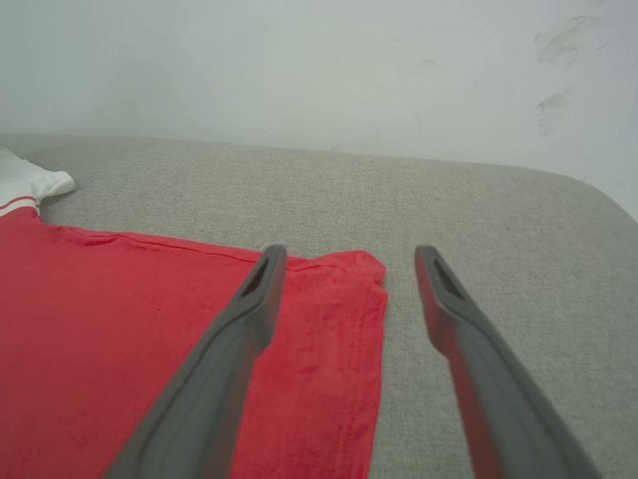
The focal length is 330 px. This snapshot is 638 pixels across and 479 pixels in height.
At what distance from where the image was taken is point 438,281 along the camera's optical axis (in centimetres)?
8.8

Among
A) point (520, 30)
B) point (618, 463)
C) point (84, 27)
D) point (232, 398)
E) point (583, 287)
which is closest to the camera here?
point (232, 398)

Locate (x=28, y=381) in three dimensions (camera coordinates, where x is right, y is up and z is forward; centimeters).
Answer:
(-15.5, -7.6, 18.0)

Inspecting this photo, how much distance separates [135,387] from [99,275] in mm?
96

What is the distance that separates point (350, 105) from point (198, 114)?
0.879ft

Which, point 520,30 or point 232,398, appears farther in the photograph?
point 520,30

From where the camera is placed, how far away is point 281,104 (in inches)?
21.74

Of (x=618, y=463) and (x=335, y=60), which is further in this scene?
(x=335, y=60)

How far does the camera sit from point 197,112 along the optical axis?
582mm

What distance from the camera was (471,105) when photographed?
1.646 ft

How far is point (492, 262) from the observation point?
24.2 centimetres

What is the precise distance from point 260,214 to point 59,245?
0.493 ft

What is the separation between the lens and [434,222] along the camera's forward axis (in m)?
0.28

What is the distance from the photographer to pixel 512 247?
25.6 centimetres

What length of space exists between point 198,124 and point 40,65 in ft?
0.91

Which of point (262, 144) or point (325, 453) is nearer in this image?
point (325, 453)

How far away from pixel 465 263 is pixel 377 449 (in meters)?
0.15

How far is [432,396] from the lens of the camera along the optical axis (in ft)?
0.56

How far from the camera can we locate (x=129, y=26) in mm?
509

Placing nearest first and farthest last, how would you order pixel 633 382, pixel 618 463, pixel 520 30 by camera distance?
pixel 618 463 → pixel 633 382 → pixel 520 30

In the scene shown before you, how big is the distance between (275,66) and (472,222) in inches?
15.91

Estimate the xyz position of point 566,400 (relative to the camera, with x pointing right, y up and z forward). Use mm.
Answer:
(138, -90, 168)

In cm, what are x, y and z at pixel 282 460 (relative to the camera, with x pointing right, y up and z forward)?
(-1.7, -10.1, 15.1)
